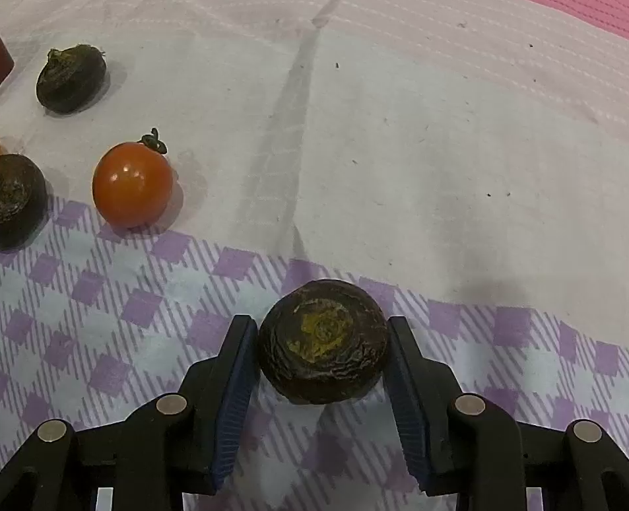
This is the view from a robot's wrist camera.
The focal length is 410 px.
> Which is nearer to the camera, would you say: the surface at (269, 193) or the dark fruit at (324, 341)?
dark fruit at (324, 341)
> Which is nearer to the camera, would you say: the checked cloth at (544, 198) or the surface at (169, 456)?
surface at (169, 456)
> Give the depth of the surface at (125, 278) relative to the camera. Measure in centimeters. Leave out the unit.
13.8
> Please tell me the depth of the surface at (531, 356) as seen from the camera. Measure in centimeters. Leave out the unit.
12.4
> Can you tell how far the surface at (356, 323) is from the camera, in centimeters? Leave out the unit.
10.9
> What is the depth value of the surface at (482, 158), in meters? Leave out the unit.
0.159
